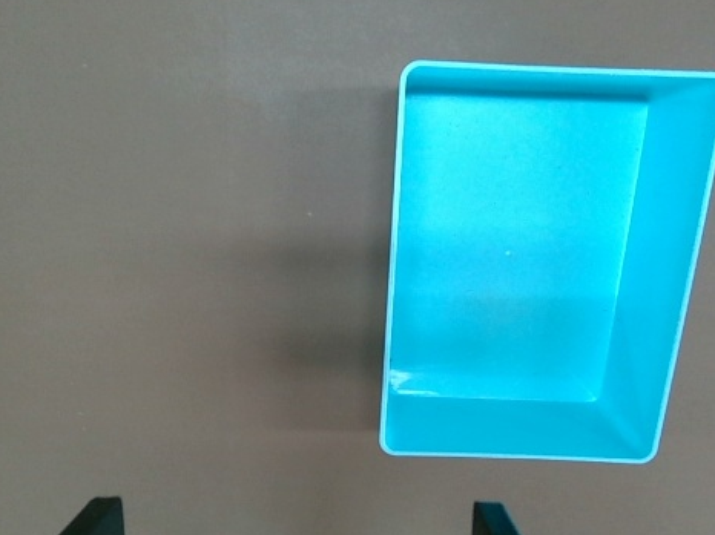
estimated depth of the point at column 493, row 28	53 centimetres
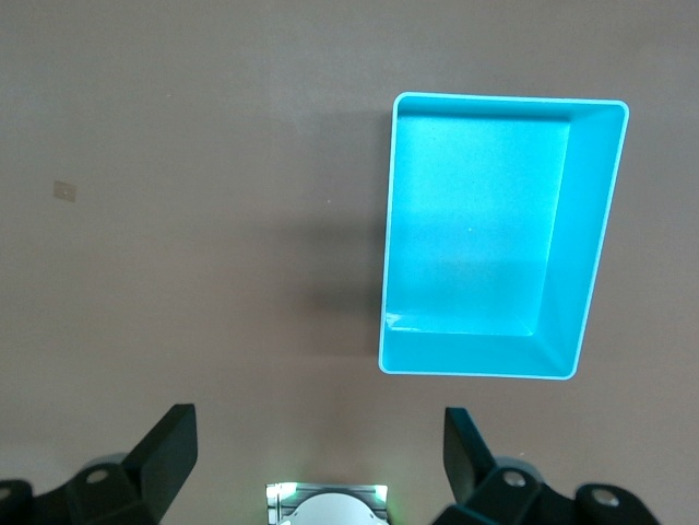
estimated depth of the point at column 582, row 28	50 centimetres
